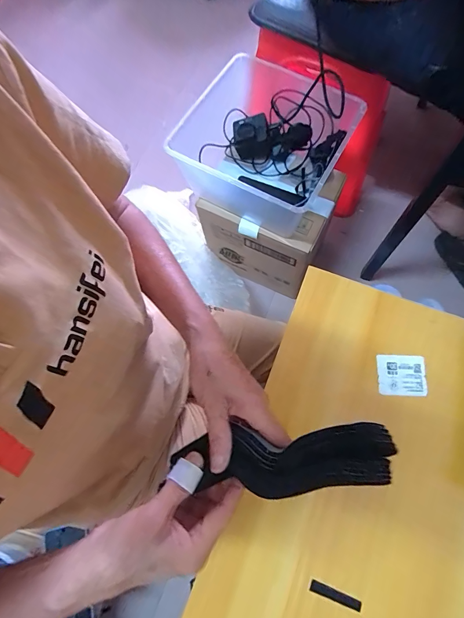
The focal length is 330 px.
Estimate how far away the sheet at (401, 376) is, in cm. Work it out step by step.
Endpoints: (377, 375), (426, 376)
Physical size ≈ 6.1 cm
Size in pixels = √((426 − 377)² + (376 − 375)²) = 49 px
Distance = focal length × physical size ÷ size in pixels = 330 × 6.1 ÷ 49 = 41.1 cm
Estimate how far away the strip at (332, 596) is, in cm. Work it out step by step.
Endpoints: (309, 584), (361, 607)
Physical size ≈ 5.8 cm
Size in pixels = √((361 − 309)² + (607 − 584)²) = 57 px
Distance = focal length × physical size ÷ size in pixels = 330 × 5.8 ÷ 57 = 33.6 cm
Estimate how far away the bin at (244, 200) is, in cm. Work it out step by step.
Endpoints: (299, 74), (217, 206)
Physical size ≈ 33.0 cm
Size in pixels = √((299 − 217)² + (206 − 74)²) = 155 px
Distance = focal length × physical size ÷ size in pixels = 330 × 33.0 ÷ 155 = 70.3 cm
